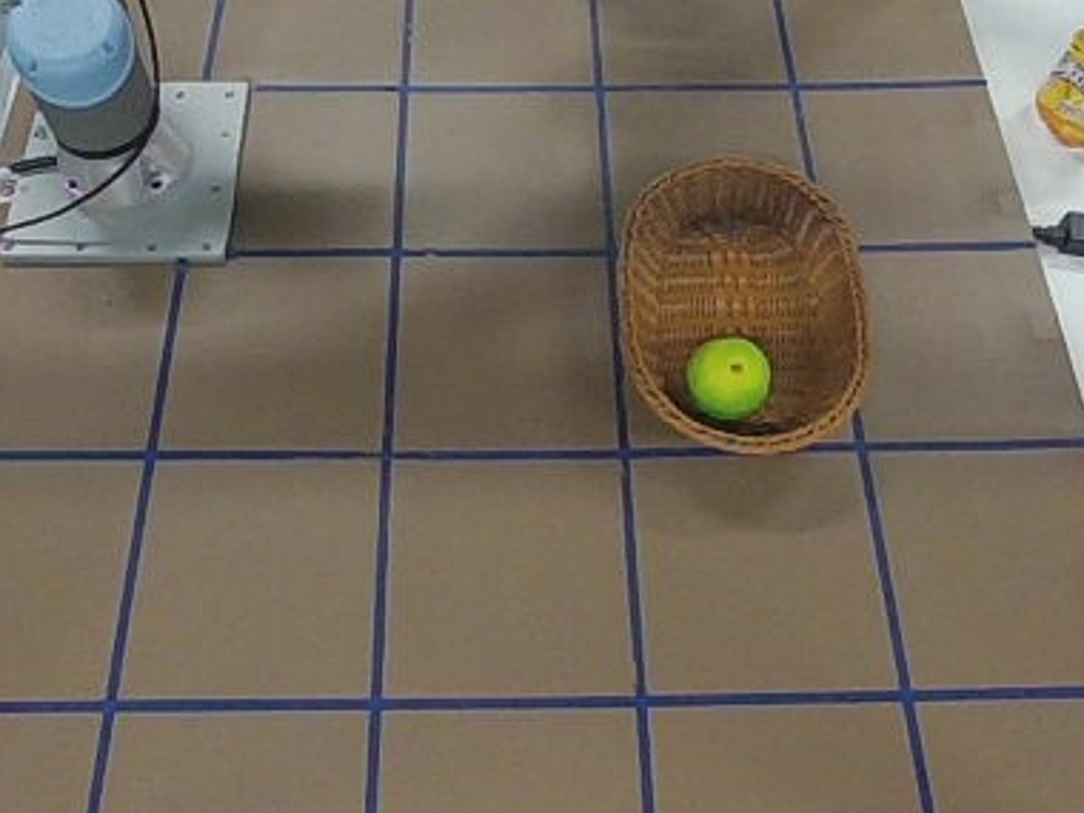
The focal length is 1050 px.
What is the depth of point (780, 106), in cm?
127.8
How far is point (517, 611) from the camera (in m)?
0.984
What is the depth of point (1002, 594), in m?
0.985
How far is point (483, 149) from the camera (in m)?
1.255
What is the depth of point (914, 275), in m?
1.158
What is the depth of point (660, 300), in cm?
112.0
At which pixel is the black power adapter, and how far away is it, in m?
(1076, 232), 1.260 m
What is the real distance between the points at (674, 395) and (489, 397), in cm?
19.4
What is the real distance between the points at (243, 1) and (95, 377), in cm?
54.6
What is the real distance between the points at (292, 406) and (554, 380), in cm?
27.4
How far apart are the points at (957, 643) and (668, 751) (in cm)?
28.6
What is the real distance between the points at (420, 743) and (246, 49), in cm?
85.2
